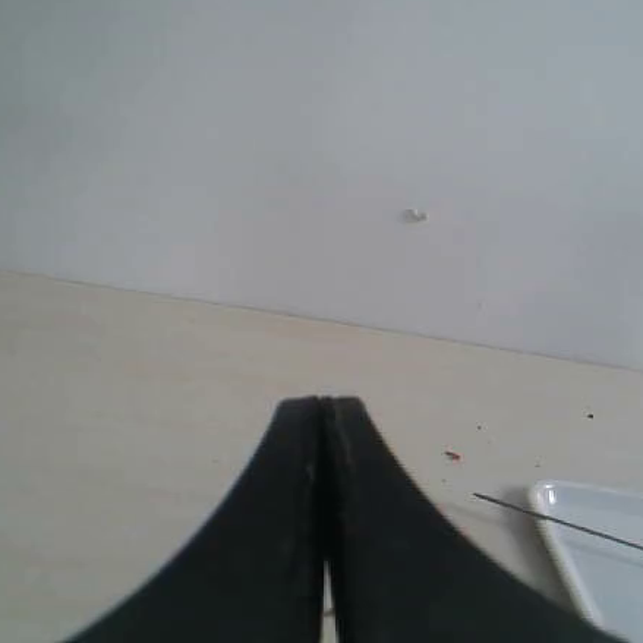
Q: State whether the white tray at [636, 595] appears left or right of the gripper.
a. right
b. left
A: a.
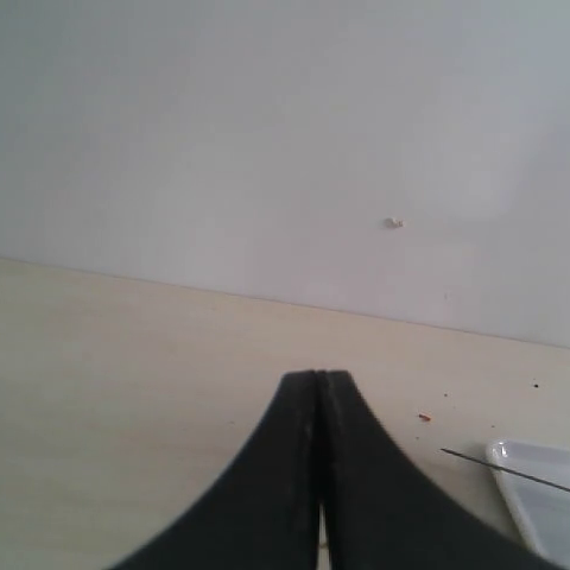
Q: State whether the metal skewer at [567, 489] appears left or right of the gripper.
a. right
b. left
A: a.
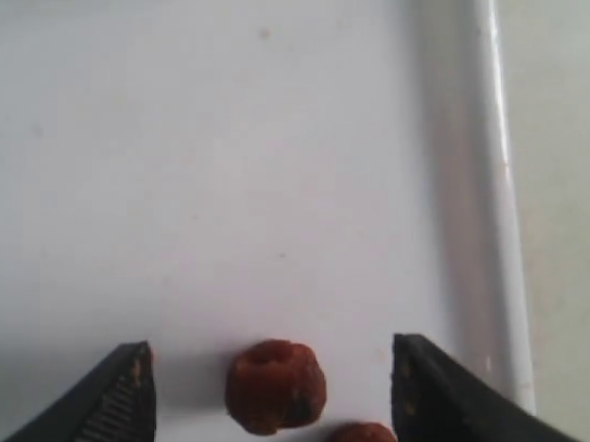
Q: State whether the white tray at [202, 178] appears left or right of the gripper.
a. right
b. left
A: b.
